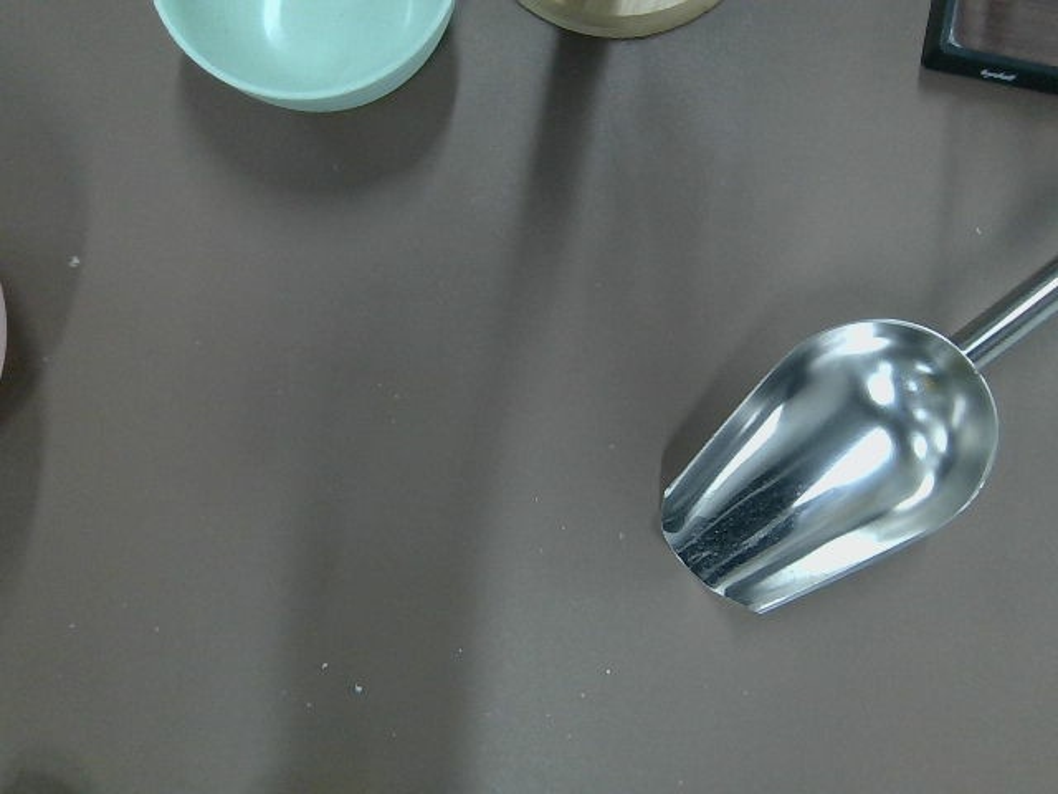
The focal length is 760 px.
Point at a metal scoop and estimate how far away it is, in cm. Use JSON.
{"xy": [862, 445], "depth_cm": 34.2}
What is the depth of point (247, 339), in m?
0.369
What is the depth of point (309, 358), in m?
0.368
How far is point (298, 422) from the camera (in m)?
0.367
